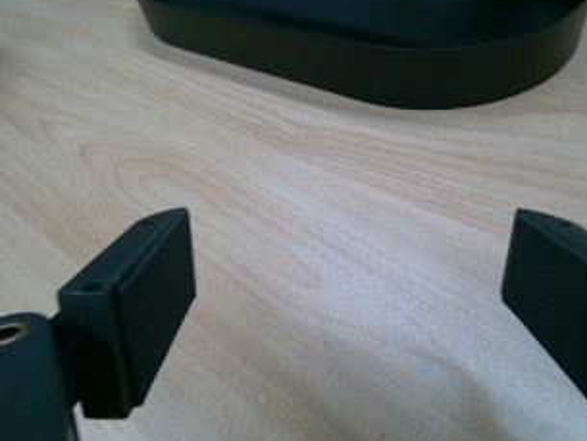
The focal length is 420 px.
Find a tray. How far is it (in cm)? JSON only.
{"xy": [362, 27], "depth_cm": 24.9}
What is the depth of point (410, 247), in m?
0.15
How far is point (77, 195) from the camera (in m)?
0.19
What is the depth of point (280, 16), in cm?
27.6
